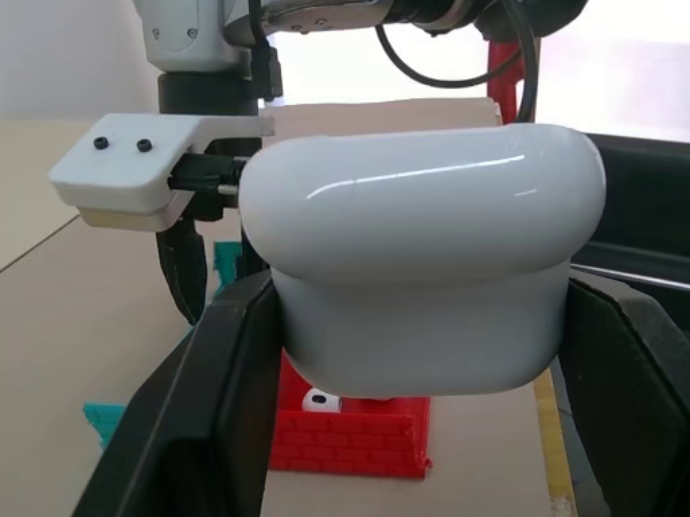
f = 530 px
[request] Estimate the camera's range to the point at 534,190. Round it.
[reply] 7 cm
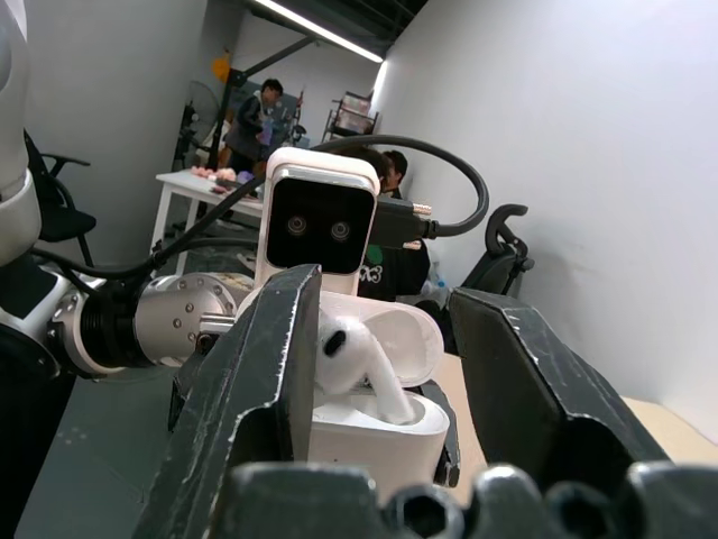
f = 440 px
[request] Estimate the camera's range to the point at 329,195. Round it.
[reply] 17 cm
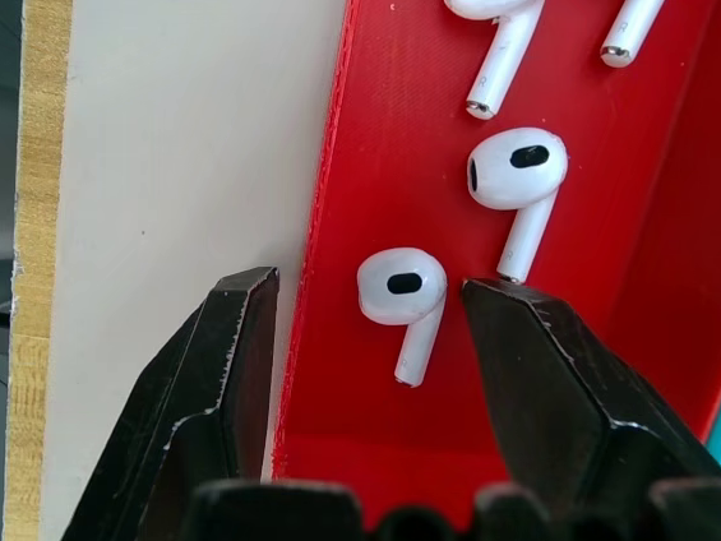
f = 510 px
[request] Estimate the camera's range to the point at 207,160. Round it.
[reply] 10 cm
